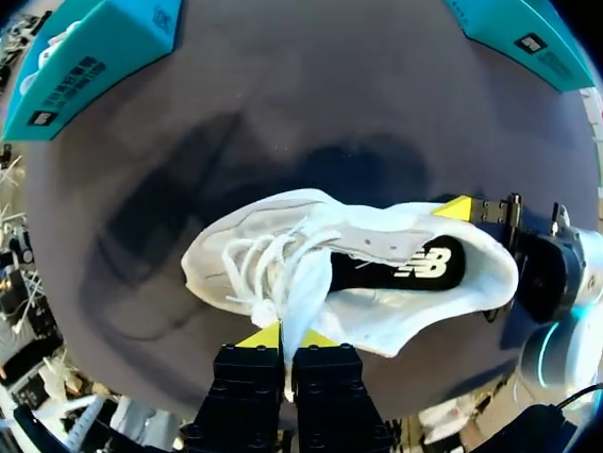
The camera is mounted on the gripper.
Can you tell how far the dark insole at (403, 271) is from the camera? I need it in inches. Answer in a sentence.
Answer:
In camera coordinates, the dark insole at (403, 271) has a depth of 7.5 inches.
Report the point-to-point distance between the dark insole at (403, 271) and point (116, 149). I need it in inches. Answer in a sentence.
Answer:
The 3D distance between the dark insole at (403, 271) and point (116, 149) comes to 14.7 inches.
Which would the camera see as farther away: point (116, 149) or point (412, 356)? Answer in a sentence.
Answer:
Of point (116, 149) and point (412, 356), the camera is farther from point (412, 356).
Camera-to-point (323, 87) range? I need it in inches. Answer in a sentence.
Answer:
The camera sees point (323, 87) at a depth of 7.8 inches.
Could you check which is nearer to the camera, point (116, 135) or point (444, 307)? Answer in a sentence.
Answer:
Of point (116, 135) and point (444, 307), the lower depth value goes to point (444, 307).
